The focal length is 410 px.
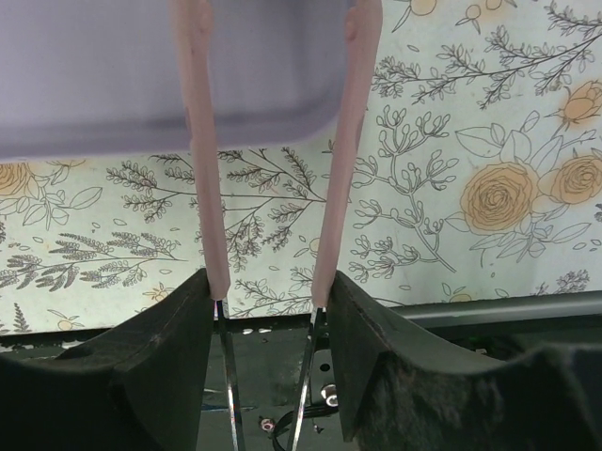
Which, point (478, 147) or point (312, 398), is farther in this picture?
point (312, 398)

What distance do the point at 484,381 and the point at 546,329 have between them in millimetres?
244

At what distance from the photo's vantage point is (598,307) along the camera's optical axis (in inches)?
9.97

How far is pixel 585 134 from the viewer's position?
0.682 ft

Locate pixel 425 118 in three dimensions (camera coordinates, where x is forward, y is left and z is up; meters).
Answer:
(0.199, -0.059, 0.051)

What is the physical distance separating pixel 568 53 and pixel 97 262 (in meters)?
0.26

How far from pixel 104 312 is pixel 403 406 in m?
0.22

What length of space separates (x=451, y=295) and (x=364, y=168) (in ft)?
0.32

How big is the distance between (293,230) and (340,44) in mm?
93

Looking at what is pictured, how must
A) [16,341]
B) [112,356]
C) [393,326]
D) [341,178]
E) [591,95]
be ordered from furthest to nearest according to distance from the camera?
[16,341], [591,95], [341,178], [393,326], [112,356]

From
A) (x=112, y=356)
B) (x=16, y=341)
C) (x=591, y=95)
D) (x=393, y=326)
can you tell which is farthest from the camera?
(x=16, y=341)

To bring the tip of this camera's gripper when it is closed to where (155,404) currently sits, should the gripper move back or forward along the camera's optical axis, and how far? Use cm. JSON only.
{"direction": "back", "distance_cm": 7.5}

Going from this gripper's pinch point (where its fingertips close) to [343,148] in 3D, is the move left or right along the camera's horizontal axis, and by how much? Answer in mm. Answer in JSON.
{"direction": "right", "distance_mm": 29}

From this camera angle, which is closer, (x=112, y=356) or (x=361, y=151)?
(x=112, y=356)

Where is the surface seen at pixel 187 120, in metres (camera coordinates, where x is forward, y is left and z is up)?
(0.188, 0.053, 0.049)

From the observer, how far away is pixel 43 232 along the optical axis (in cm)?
20.9

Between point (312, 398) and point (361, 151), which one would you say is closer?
point (361, 151)

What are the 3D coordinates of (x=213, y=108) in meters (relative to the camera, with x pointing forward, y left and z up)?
(0.187, 0.041, 0.054)

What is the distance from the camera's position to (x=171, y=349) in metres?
0.09

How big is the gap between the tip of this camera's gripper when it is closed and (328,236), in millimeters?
45

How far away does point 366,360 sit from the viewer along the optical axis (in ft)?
0.28

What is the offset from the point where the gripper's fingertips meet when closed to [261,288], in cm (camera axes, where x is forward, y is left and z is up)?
(8.4, 1.2, -1.6)

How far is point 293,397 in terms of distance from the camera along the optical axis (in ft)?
0.87

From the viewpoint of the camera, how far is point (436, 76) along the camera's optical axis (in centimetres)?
19.1

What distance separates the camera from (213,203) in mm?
176

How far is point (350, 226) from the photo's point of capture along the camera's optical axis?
220 mm

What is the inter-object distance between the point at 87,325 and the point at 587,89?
29.3 cm
